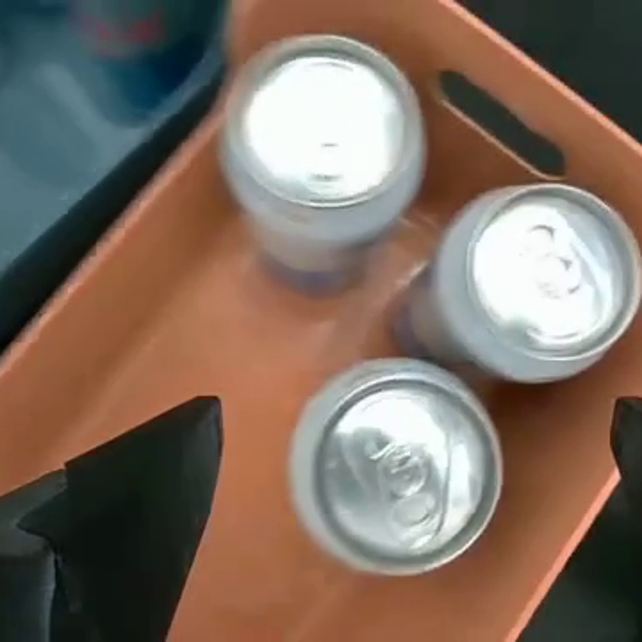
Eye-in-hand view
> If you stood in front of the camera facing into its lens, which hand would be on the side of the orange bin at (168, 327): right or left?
Right
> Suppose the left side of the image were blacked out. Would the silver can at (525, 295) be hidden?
No
